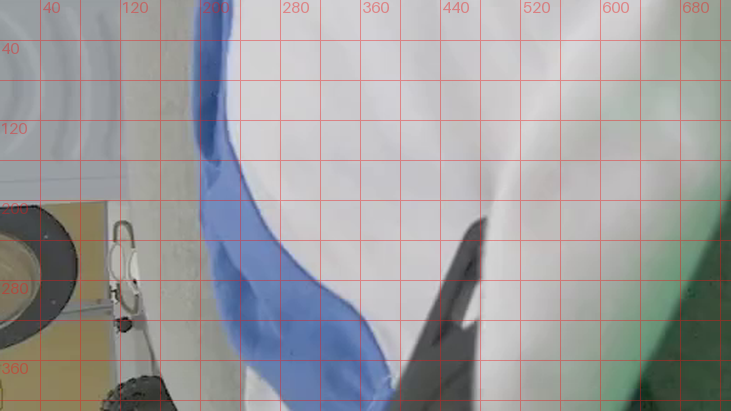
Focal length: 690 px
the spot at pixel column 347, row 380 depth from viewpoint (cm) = 16.7
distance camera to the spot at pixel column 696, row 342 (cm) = 11.3
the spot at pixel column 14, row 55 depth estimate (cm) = 130.9
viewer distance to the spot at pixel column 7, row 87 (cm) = 132.0
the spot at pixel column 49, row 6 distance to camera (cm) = 131.1
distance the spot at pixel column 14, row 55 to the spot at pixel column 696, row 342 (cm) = 138.5
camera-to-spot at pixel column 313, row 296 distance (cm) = 16.9
